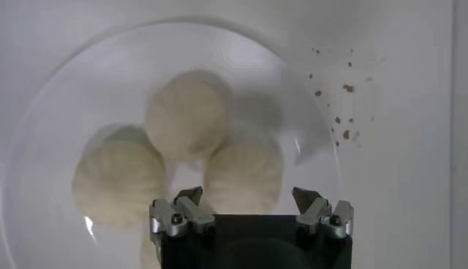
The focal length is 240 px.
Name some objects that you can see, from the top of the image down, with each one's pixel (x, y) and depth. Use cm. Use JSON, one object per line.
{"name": "white round plate", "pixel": [111, 82], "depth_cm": 22.7}
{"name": "white steamed bun", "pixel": [186, 120], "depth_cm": 21.9}
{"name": "white steamed bun", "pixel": [115, 185], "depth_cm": 19.6}

